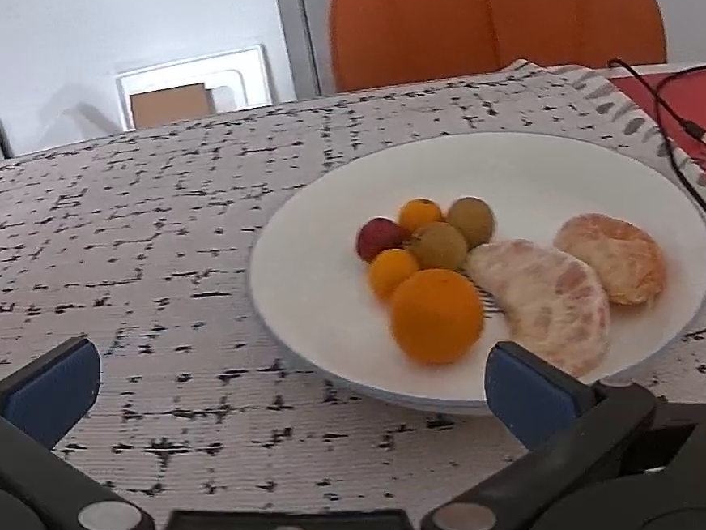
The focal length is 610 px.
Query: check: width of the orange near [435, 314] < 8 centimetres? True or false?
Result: True.
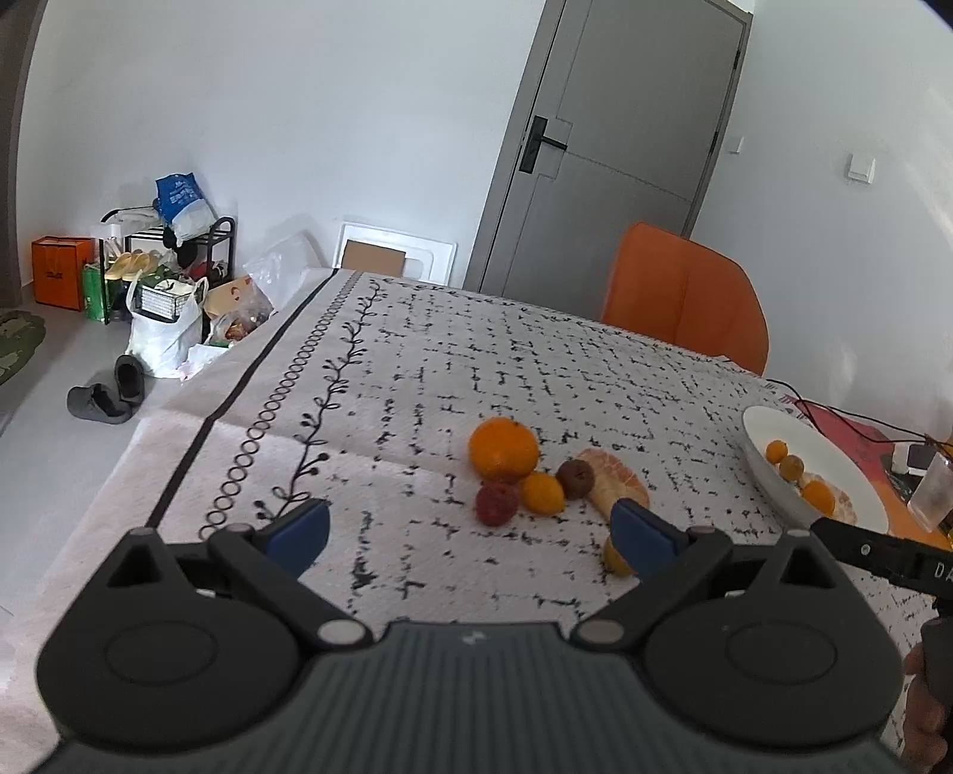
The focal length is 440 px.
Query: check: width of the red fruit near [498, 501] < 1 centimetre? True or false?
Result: False.
